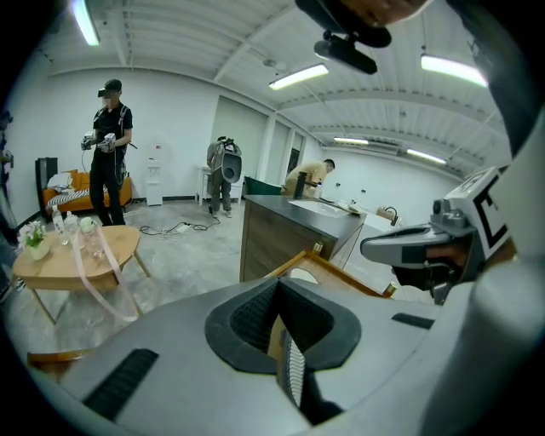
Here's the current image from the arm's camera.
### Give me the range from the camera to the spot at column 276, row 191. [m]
roughly 3.504 metres

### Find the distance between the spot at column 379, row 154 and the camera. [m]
roughly 3.445 metres

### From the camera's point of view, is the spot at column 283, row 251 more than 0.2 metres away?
yep

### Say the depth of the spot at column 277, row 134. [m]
roughly 3.658 metres

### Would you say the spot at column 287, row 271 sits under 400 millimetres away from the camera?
yep

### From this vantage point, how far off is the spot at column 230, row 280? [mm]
roughly 977 millimetres

